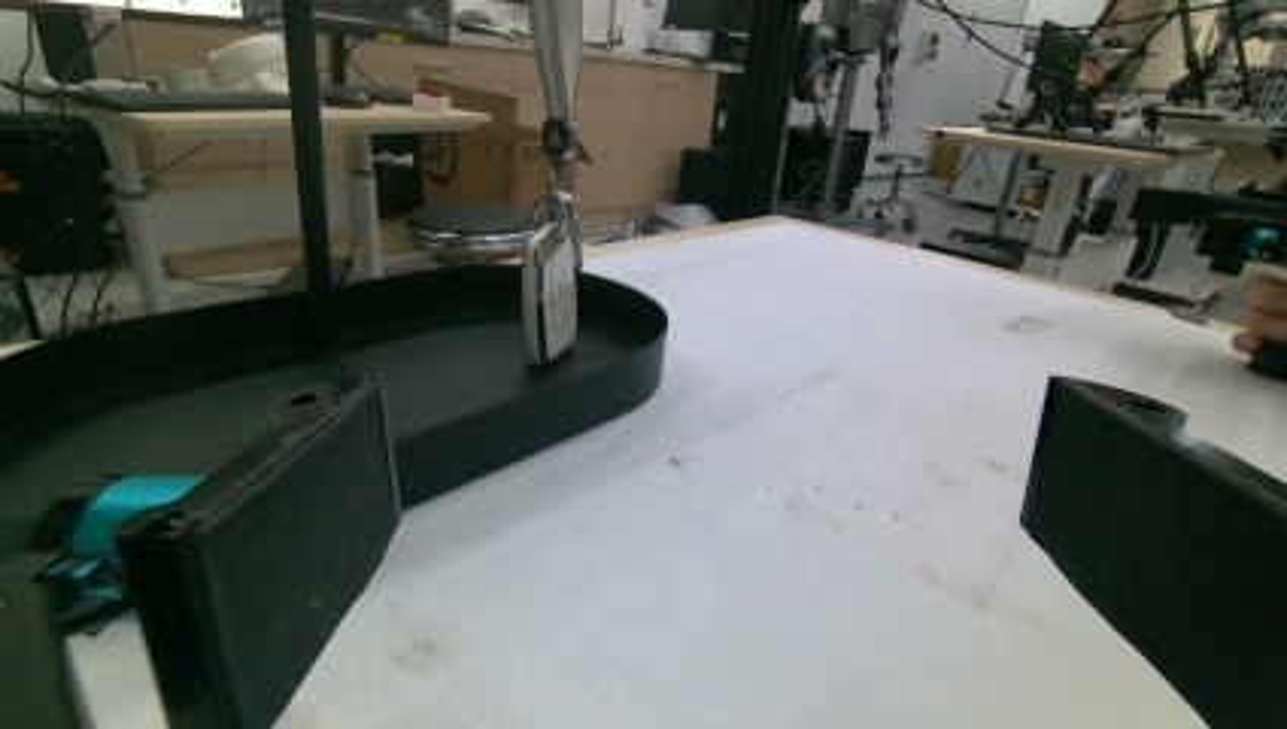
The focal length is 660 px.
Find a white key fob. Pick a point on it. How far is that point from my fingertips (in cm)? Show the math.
Where the fingertips would meet: pixel (699, 408), depth ~ 11.4 cm
White key fob: pixel (550, 250), depth ~ 32.3 cm
Forward = object depth - fingertip depth = 32.3 - 11.4 = 20.9 cm
Right of the fingertips ~ -5.5 cm
Down from the fingertips ~ -6.3 cm
Total distance = sqrt(forward**2 + right**2 + down**2) = sqrt(20.9**2 + (-5.5)**2 + (-6.3)**2) = 22.5 cm
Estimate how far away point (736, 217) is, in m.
1.60
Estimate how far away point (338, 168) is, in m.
2.15
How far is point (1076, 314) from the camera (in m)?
0.52
